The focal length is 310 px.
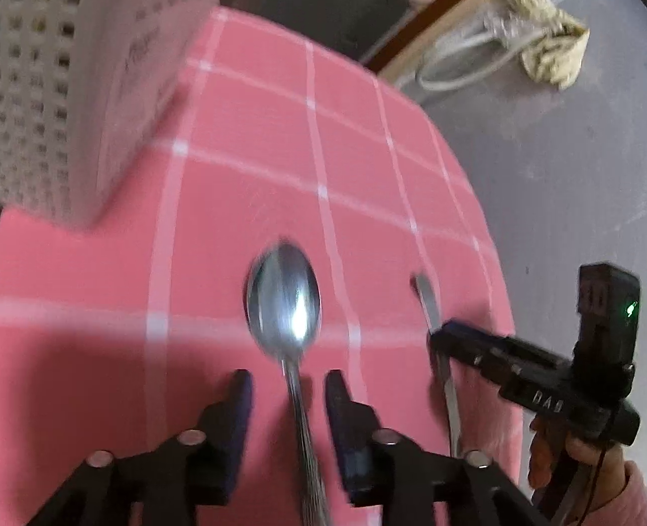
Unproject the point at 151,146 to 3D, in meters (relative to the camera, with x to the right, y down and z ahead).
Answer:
(-0.092, -0.068, 0.144)

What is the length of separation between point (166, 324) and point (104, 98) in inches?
3.52

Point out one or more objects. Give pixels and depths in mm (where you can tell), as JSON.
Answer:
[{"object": "spoon", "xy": [294, 357], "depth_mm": 134}, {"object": "basket", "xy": [58, 81]}]

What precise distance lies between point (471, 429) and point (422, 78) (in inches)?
34.85

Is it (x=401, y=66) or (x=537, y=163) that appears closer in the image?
(x=537, y=163)

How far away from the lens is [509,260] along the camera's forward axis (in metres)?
0.662

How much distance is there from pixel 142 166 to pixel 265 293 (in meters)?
0.094

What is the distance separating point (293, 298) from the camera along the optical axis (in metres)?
0.136

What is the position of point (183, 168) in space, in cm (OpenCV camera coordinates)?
(-7.4, -5.4, 15.1)

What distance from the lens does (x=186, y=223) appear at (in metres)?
0.139

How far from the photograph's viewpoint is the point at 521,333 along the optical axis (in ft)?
2.035

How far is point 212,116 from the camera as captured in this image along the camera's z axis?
7.10 inches

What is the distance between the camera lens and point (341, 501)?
0.114 m

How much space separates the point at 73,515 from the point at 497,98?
3.192ft

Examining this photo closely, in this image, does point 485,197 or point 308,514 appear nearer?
point 308,514

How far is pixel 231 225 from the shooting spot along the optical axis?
0.505ft

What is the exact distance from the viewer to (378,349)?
0.175m

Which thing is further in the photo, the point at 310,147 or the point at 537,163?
the point at 537,163
